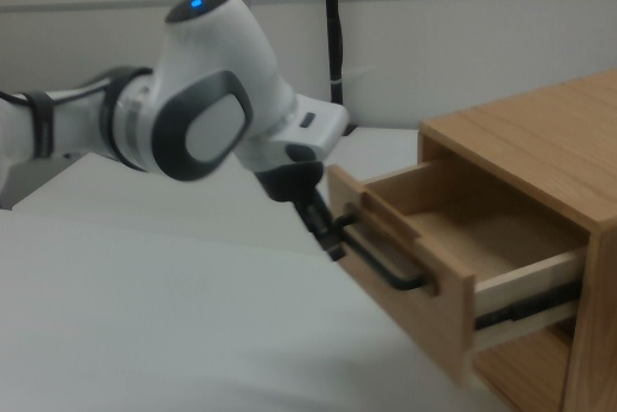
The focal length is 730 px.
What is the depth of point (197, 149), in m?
0.68
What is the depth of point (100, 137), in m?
0.75
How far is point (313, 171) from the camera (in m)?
0.80
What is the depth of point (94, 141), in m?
0.75
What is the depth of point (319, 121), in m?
0.74
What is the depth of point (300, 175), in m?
0.80
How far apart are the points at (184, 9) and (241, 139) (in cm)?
13.8
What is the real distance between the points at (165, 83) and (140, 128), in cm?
4.7
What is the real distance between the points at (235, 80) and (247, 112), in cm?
3.2
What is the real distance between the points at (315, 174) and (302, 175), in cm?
1.9
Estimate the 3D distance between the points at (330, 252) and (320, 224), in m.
0.08
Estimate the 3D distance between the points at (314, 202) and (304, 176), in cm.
3.6
